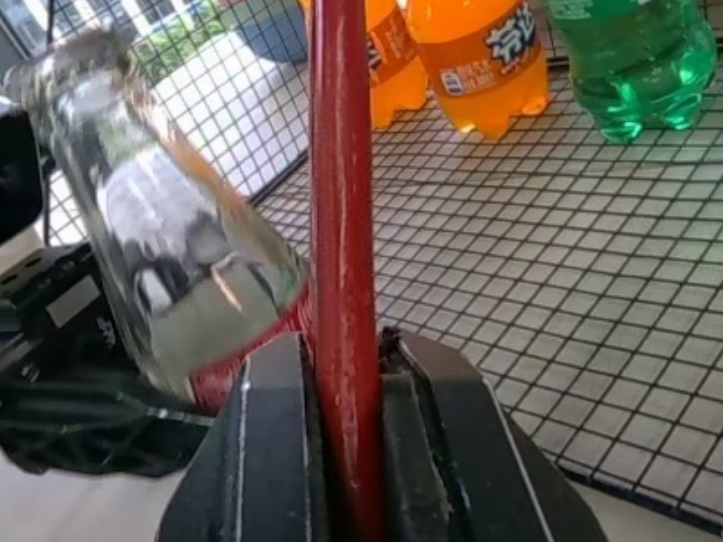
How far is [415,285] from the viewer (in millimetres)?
339

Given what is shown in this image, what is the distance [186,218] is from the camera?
161 mm

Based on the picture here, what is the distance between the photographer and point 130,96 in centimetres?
17.7

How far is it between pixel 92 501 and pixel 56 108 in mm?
207

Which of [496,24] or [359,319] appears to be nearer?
[359,319]

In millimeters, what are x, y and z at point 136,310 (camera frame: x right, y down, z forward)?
(-51, 9, 158)

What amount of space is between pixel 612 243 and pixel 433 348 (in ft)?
0.79

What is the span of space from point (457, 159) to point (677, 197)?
0.418 feet

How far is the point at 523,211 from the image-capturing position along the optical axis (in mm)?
350

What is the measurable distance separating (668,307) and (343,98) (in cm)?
22.1

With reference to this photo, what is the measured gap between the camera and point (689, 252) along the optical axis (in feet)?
0.94

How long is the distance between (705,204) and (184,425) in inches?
9.39

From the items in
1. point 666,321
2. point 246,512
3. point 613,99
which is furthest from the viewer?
point 613,99

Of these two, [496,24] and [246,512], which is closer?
[246,512]

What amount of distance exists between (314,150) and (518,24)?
0.32 meters

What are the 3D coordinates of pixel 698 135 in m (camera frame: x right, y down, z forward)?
(0.150, -0.061, 0.342)

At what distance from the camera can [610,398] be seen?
0.25 m

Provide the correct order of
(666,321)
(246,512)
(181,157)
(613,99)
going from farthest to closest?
(613,99)
(666,321)
(181,157)
(246,512)

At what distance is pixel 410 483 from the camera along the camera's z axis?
0.213ft

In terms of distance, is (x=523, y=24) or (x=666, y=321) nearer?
(x=666, y=321)

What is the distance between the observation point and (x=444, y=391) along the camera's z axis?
0.08 meters

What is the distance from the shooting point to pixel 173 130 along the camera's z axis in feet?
0.58

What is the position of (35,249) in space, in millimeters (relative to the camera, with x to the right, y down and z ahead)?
(-106, -7, 221)
